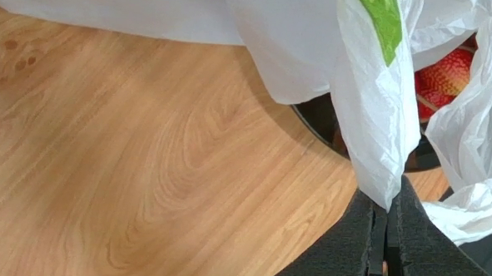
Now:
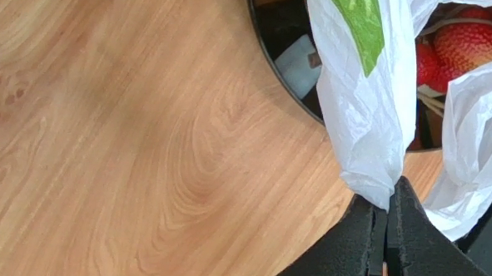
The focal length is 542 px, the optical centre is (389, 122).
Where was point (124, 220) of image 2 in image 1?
[104, 205]
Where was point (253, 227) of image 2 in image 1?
[227, 231]
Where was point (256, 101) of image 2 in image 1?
[249, 106]
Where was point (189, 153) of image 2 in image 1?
[179, 146]
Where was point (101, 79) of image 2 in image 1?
[112, 60]
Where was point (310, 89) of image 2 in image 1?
[304, 96]
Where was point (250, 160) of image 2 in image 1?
[234, 162]
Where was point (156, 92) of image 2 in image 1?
[160, 82]
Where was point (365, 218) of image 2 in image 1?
on the gripper
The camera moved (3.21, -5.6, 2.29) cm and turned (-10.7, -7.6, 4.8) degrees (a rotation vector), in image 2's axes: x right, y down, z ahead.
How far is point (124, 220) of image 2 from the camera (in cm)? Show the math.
In image 1: (104, 205)
Lens distortion: small
Without the rotation = (104, 205) rotated by (10.7, 7.6, -4.8) degrees = (197, 120)
Shift in y = 120 - 220 = -100 px
Pixels from centre = 120 - 122 = -2 px
Depth = (focal length * move down - pixels from centre * move ahead) / shift = (542 * (-5.6) - (-2) * 2.29) / (-100) = (-3035.2 - (-4.58)) / (-100) = -3030.62 / (-100) = 30.3 cm
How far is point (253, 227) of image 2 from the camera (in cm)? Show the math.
In image 1: (227, 231)
Lens distortion: small
Without the rotation = (227, 231) rotated by (10.7, 7.6, -4.8) degrees = (310, 136)
Shift in y = 136 - 227 = -91 px
Pixels from centre = 136 - 122 = 14 px
Depth = (focal length * move down - pixels from centre * move ahead) / shift = (542 * (-5.6) - 14 * 2.29) / (-91) = (-3035.2 - 32.06) / (-91) = -3067.26 / (-91) = 33.7 cm
